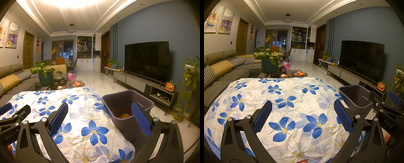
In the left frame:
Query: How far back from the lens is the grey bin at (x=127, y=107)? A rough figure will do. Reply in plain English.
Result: Roughly 20 in from the viewpoint.
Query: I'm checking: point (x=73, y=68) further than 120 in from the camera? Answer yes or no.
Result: Yes.
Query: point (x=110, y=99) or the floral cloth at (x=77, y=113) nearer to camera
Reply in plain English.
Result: That would be the floral cloth at (x=77, y=113).
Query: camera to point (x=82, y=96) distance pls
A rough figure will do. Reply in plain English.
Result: About 18 in from the camera.
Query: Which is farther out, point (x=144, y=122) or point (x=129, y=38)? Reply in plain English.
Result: Point (x=129, y=38) is more distant.
